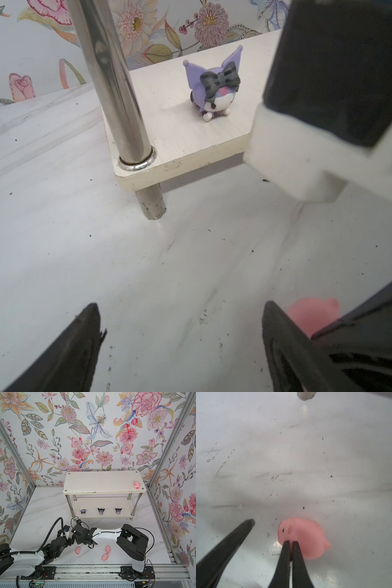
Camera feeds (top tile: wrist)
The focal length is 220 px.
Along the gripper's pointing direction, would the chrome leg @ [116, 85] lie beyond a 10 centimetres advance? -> no
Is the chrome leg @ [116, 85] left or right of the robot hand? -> left
